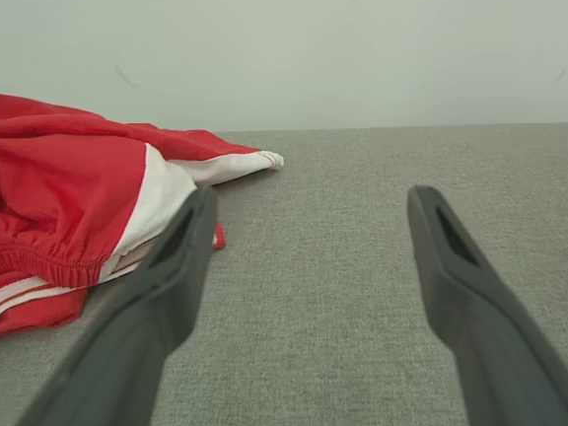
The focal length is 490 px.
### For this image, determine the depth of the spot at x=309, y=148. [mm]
Approximately 414mm.

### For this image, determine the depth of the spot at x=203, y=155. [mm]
Approximately 335mm.

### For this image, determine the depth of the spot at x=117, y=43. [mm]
Approximately 589mm.

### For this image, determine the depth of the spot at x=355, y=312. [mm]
Approximately 253mm.

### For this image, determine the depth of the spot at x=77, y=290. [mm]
Approximately 271mm.

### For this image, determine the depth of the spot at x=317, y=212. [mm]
Approximately 326mm.

